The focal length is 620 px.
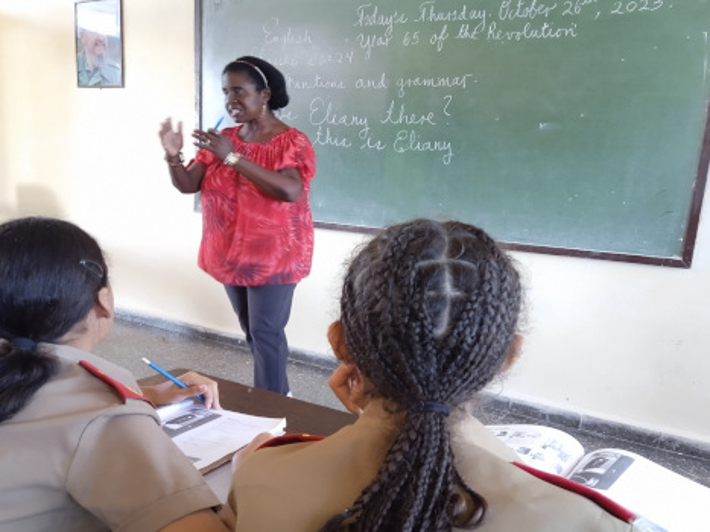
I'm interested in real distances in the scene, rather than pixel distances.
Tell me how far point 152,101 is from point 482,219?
2.12m

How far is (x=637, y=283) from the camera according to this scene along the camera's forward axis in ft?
7.78

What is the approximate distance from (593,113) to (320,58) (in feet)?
4.36

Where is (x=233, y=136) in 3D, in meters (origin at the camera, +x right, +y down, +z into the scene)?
(-0.43, -0.47, 2.22)

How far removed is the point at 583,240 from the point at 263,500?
6.93 feet

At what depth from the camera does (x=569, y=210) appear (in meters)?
2.46

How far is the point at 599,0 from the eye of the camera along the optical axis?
2.29 meters

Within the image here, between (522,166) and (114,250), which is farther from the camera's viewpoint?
(114,250)

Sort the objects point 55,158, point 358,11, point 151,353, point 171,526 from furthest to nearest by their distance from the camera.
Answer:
point 55,158, point 151,353, point 358,11, point 171,526

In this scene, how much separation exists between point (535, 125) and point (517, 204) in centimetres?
33

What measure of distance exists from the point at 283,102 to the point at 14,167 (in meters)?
3.08

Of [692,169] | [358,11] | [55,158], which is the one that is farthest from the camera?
[55,158]

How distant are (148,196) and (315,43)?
1.48 meters

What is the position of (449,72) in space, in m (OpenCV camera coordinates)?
(0.40, -0.83, 2.63)

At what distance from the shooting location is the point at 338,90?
2.96 metres

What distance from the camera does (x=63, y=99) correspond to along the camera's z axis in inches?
159

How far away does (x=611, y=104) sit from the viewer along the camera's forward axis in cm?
231

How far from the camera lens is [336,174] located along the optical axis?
3.04m

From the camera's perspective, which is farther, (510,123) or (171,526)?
(510,123)

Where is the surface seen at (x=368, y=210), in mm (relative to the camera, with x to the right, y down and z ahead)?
(67, -267, 2970)

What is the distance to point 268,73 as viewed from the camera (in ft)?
6.98

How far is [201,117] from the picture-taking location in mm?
3425

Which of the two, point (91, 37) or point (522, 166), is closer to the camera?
point (522, 166)
